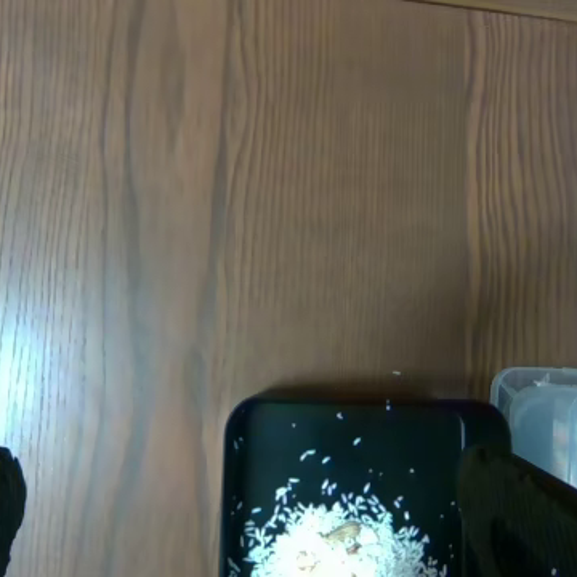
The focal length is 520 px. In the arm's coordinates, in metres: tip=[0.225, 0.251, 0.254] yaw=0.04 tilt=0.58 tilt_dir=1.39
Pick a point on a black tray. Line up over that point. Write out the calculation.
Black tray: pixel (415, 433)
Spot straight below the gripper: (179, 381)
Offset right in the image ≈ 0.169 m
Offset up in the image ≈ -0.037 m
Image right, in the arm's axes = (cos(yaw), sin(yaw)) = (cos(0.04), sin(0.04)) = (0.999, 0.040)
Image up, in the arm's axes = (-sin(yaw), cos(yaw)) = (-0.040, 0.999)
Move = offset right · image right + offset up · image up = 0.169 · (0.999, 0.040) + (-0.037) · (-0.040, 0.999) = (0.170, -0.030) m
Goal = tip + move = (0.225, 0.251) + (0.170, -0.030) = (0.395, 0.221) m
Length of the move = √(0.170² + (-0.030)²) = 0.173 m
Already lined up (within 0.02 m)? 0.173 ≥ 0.02, so no
